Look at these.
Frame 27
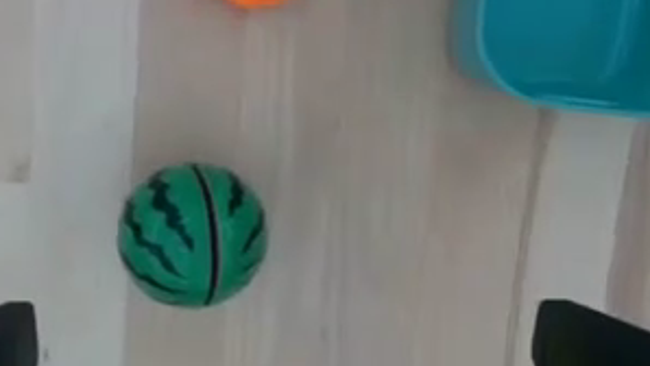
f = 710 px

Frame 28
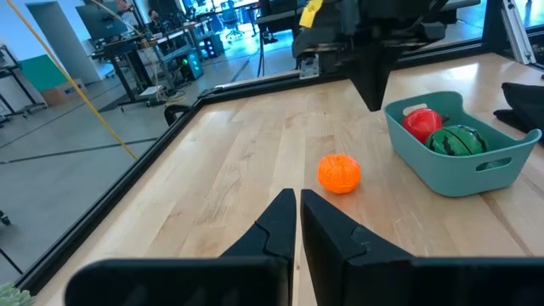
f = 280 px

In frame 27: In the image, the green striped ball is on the left.
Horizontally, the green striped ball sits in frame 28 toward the right.
